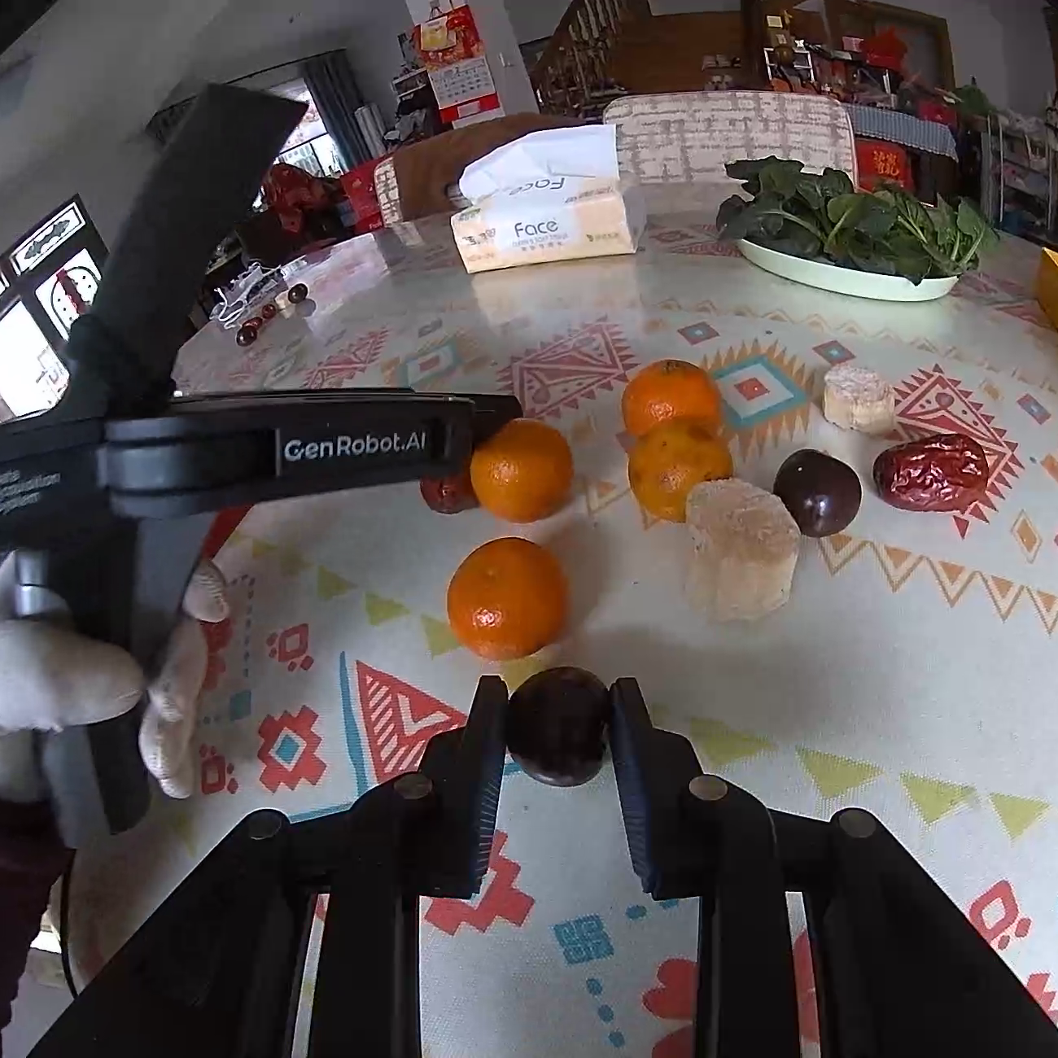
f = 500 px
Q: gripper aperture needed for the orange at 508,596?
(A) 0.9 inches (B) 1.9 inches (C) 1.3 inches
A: (C) 1.3 inches
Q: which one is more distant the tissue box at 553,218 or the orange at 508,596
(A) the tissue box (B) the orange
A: (A) the tissue box
